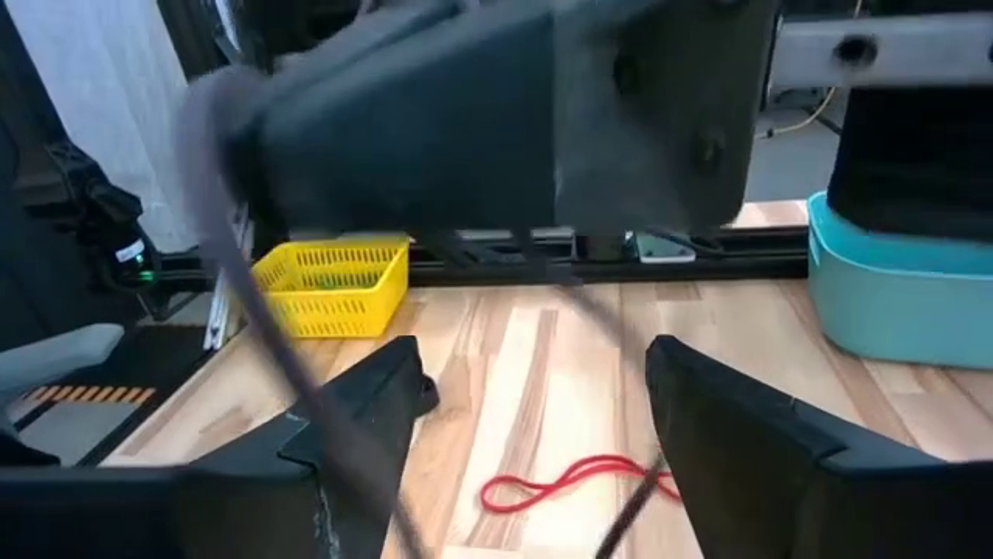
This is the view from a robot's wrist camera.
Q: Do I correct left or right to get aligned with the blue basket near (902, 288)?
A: Hmm, right.
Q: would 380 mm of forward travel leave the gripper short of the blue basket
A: nope
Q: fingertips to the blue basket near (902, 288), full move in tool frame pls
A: Move the gripper 243 mm right, 61 mm down and 193 mm forward.
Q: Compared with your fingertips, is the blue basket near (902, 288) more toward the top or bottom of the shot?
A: The blue basket near (902, 288) is closer to the top edge than the fingertips.
